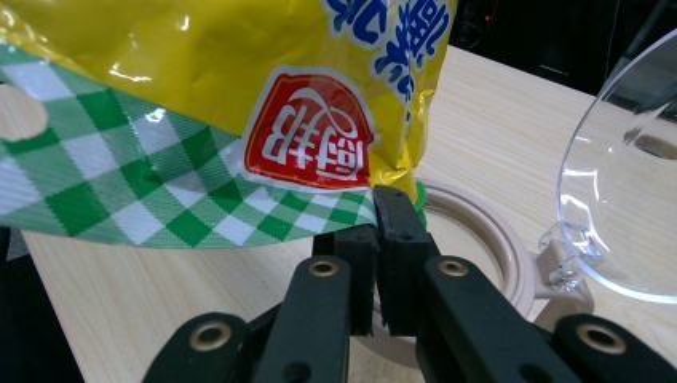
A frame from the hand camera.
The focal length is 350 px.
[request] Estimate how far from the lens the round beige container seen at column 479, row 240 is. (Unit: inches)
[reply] 5.8
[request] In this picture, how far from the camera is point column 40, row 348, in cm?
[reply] 18.9
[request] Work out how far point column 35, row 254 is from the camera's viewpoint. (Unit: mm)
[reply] 224
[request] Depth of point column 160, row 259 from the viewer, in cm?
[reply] 22.8
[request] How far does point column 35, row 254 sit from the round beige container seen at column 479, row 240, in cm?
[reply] 26.8
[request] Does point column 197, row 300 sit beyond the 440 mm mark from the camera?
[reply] no
